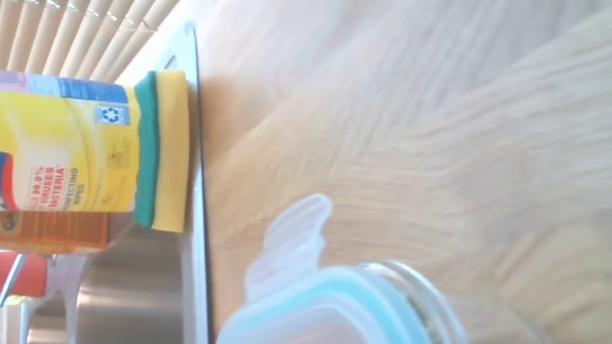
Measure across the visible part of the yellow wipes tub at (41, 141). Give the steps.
True size ~ 10.0 cm
Edges: (38, 210), (44, 76)
Apparent size = sqrt((44 - 38)**2 + (210 - 76)**2) = 134 px
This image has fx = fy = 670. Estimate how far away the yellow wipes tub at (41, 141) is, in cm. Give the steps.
Depth = focal length * true size / apparent size = 670 * 10.0 / 134 = 50.0 cm
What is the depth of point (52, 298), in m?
0.891
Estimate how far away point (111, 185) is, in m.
0.516
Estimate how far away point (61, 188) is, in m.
0.501
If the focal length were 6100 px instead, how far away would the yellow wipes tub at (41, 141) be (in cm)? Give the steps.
Depth = focal length * true size / apparent size = 6100 * 10.0 / 134 = 455.2 cm
